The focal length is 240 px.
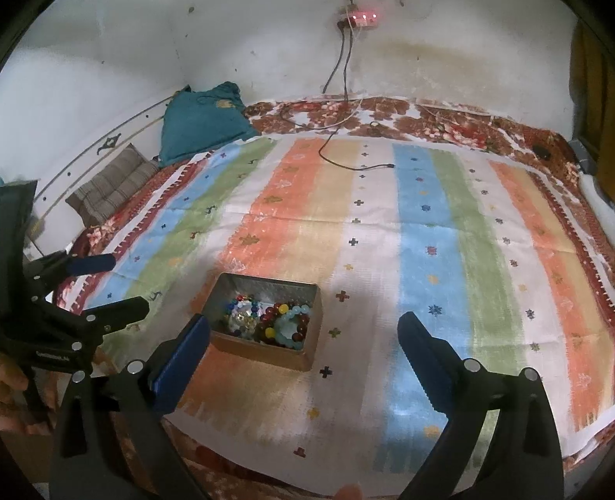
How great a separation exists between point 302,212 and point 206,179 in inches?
14.25

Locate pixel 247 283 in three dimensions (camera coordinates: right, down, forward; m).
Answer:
(-0.085, 0.047, 0.326)

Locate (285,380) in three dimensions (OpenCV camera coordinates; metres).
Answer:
(-0.028, 0.160, 0.263)

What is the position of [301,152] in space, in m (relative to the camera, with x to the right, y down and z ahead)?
(-0.017, -0.290, 0.674)

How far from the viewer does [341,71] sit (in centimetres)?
83.5

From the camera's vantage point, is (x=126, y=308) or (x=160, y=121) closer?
(x=126, y=308)

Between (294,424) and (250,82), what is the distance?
1314 mm

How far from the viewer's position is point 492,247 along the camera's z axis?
1.181 ft

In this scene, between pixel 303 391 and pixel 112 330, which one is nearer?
pixel 112 330

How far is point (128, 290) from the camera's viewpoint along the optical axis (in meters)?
0.385

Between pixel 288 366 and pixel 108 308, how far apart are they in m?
0.217

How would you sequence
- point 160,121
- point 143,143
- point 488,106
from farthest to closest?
point 160,121 → point 143,143 → point 488,106

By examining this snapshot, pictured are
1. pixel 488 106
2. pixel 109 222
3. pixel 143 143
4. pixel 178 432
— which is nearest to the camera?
pixel 178 432

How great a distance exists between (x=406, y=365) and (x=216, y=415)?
9.52 inches

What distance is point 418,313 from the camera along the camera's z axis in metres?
0.303

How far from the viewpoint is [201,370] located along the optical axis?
274 mm

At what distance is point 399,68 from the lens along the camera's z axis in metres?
0.746

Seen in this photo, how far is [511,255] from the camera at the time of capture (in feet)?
1.118

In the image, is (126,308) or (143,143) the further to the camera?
(143,143)

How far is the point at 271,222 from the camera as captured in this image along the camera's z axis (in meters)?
0.473

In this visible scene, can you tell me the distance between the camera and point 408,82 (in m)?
0.777

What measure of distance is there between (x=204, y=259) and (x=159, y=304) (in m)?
0.122

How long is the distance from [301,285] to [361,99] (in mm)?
945
